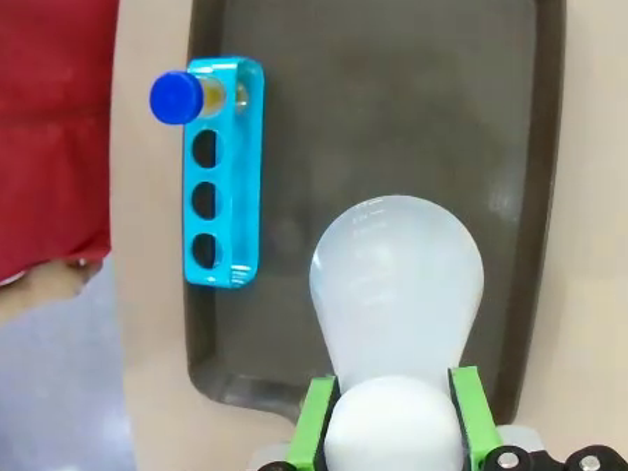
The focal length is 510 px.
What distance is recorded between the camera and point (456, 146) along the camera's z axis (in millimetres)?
374

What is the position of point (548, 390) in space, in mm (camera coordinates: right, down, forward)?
(203, 134, 394)

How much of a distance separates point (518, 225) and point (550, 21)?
0.16 m

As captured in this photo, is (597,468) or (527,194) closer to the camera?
(597,468)

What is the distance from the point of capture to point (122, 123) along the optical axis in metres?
0.44

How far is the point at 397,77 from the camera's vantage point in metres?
0.38

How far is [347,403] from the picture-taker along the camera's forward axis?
122mm

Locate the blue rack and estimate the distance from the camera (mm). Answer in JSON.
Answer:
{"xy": [224, 174], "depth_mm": 362}

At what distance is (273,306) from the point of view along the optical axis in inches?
17.11

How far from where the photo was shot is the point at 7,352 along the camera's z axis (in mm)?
1774

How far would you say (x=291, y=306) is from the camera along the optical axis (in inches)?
16.95

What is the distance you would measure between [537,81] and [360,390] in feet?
1.03

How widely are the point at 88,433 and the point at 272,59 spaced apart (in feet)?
5.98

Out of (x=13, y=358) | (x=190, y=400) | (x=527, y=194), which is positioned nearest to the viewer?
(x=527, y=194)

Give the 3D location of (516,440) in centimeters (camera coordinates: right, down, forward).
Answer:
(4.8, 4.9, 10.7)

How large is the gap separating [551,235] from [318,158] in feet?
0.64

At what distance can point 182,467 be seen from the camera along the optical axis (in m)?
0.50

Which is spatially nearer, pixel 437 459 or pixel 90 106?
pixel 437 459
